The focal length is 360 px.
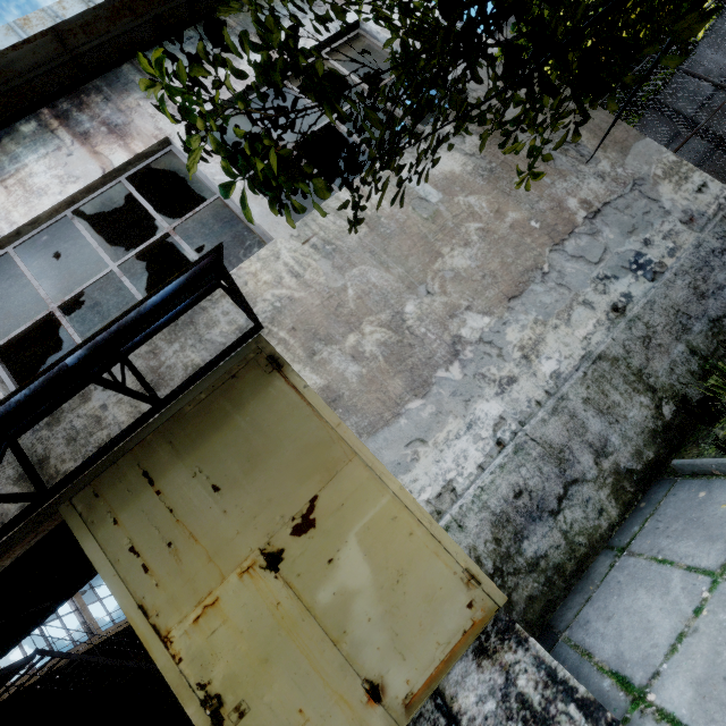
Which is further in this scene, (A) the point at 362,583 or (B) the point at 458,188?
(B) the point at 458,188

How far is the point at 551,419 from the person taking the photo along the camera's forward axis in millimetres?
4234

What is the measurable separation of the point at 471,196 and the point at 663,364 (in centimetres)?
332

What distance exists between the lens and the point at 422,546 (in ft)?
12.4

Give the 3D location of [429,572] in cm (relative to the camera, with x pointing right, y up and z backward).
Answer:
(68, -214, -371)

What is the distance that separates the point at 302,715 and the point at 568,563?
2.96 m

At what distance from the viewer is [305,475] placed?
401cm

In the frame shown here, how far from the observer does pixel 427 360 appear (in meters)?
4.47

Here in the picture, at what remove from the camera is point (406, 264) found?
4902 millimetres

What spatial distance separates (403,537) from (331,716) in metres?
1.66

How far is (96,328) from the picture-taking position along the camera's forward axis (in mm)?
9891

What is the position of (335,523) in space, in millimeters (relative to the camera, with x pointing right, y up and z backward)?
(-295, -1705, -3855)

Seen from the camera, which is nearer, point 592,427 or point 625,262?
point 592,427

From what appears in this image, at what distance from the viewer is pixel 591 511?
392cm

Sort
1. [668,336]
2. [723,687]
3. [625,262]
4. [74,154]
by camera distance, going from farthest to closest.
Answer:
[74,154], [625,262], [668,336], [723,687]

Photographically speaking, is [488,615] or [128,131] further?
[128,131]

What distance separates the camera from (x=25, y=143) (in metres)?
5.60

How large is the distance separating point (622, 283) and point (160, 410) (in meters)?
6.05

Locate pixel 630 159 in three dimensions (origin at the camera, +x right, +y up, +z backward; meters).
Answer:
(4.04, 3.08, -5.48)

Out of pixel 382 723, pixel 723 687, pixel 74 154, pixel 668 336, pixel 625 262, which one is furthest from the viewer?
pixel 74 154

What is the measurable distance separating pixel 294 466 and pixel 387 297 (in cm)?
239

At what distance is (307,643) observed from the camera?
3516mm

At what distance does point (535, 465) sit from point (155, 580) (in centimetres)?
420
